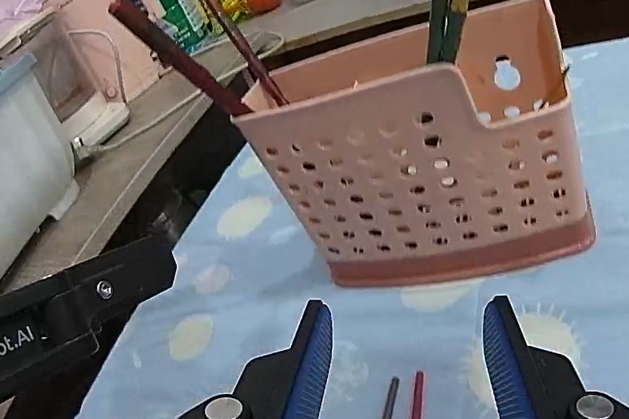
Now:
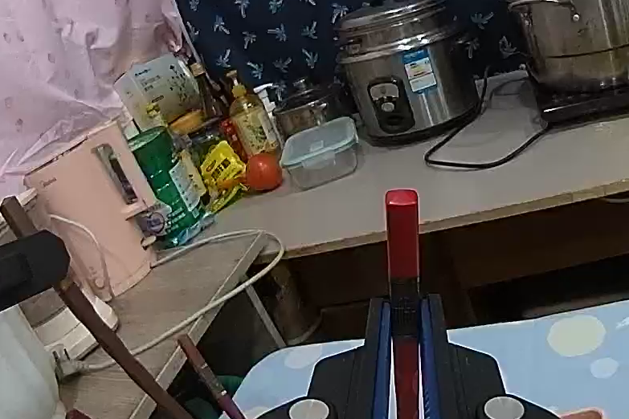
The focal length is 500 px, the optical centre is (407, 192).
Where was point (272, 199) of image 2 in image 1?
[271, 16]
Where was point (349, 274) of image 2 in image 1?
hidden
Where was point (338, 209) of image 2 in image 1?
[334, 9]
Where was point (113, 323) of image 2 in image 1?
[124, 119]
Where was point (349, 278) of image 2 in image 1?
hidden
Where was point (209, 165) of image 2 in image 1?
out of view
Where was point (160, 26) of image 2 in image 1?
out of view
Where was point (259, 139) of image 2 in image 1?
out of view
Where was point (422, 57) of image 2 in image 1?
out of view
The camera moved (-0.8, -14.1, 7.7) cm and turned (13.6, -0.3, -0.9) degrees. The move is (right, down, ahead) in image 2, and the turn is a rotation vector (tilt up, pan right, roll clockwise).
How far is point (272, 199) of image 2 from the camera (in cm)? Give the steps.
In image 1: (271, 16)
Lens distortion: too large to triangulate
Depth: about 91.9 cm
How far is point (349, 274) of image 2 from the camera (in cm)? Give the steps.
In image 1: hidden, so can't triangulate
Depth: about 86.1 cm
